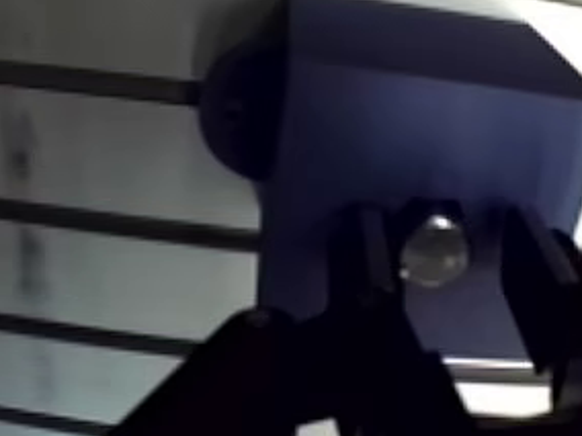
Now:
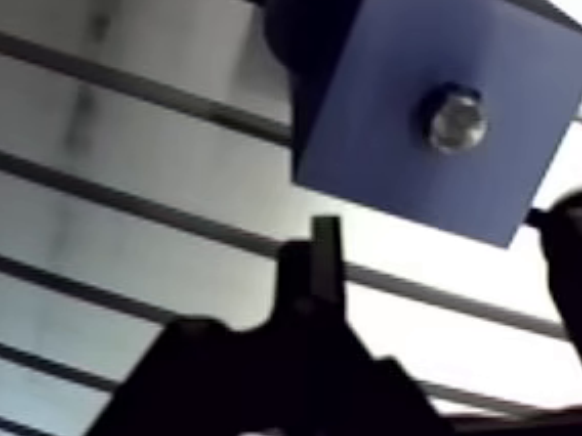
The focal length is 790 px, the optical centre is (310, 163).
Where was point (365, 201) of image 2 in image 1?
hidden
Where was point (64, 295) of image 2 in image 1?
[69, 433]
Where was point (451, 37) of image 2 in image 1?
[403, 146]
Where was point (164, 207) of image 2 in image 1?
[148, 334]
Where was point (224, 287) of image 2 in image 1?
hidden
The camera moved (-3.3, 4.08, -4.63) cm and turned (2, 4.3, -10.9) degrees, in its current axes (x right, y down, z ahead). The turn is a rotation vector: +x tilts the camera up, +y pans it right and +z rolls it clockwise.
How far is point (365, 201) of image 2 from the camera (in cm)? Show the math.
Match in image 1: hidden, so can't triangulate
Depth by eye ≈ 24.1 cm
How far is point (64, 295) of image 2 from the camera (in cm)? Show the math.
Match in image 1: (69, 433)
Lens distortion: too large to triangulate
Depth by eye ≈ 33.7 cm
